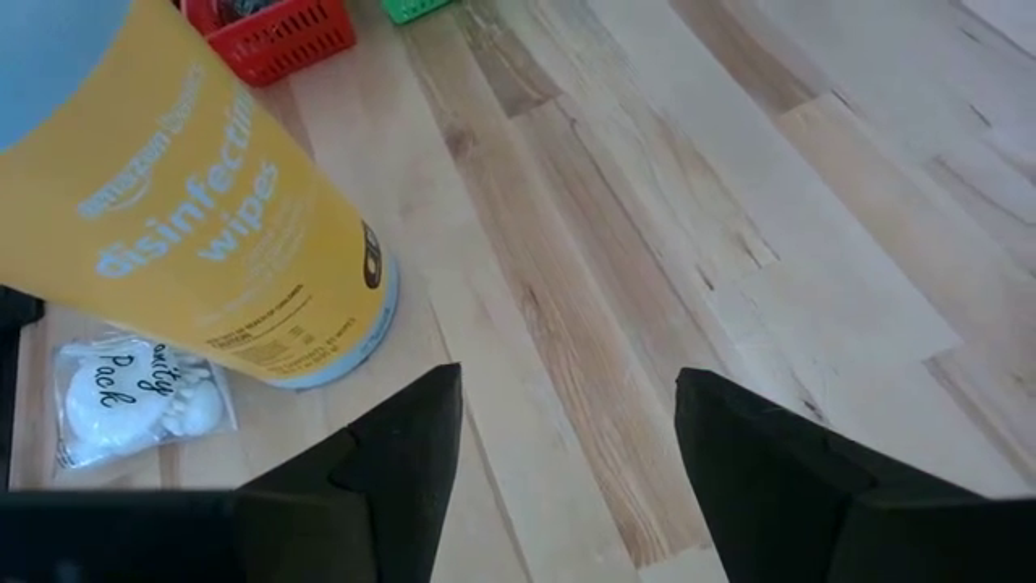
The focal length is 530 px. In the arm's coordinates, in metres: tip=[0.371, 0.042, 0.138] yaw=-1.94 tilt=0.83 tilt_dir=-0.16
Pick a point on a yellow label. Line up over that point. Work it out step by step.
Yellow label: pixel (182, 229)
Where the gripper would land: (614, 473)
Gap right in the picture ≈ -0.127 m
Gap up in the picture ≈ 0.061 m
Picture right, in the arm's axes = (cos(yaw), sin(yaw)) = (cos(-1.94), sin(-1.94)) = (-0.361, -0.933)
Picture up, in the arm's axes = (-sin(yaw), cos(yaw)) = (0.933, -0.361)
Move = gap right × picture right + gap up × picture up = -0.127 × (-0.361, -0.933) + 0.061 × (0.933, -0.361) = (0.103, 0.096) m
Goal = tip + move = (0.371, 0.042) + (0.103, 0.096) = (0.474, 0.138) m
Length of the move = √(0.103² + 0.096²) = 0.141 m
Lined up to begin with (within 0.02 m)? 0.141 ≥ 0.02, so no
